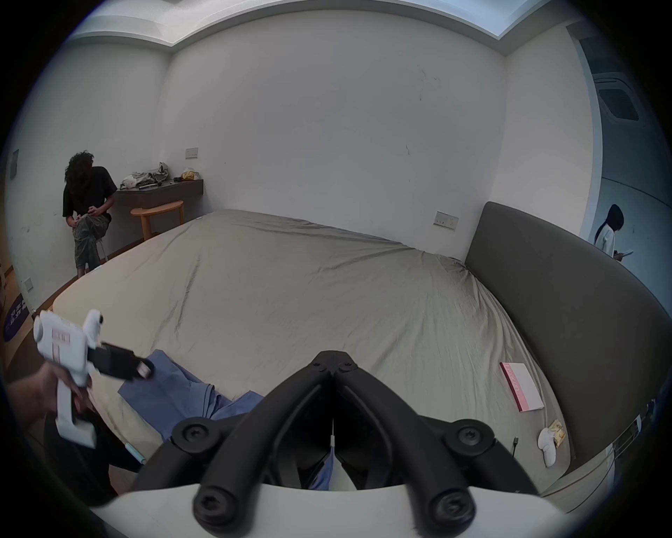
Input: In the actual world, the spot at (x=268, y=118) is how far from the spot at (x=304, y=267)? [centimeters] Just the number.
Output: 117.8
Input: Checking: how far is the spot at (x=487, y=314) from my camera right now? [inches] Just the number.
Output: 29.2
